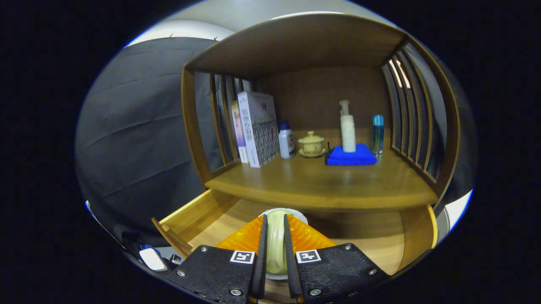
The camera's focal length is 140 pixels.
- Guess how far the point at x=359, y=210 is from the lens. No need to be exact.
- About 0.17 meters.
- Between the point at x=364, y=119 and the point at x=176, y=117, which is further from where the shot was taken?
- The point at x=176, y=117.
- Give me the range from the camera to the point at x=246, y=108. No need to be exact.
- About 0.35 meters.
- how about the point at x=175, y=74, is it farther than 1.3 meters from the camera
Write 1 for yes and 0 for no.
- 0
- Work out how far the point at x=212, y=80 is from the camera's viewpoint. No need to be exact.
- About 0.33 meters.
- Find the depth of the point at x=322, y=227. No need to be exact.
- About 0.27 meters.
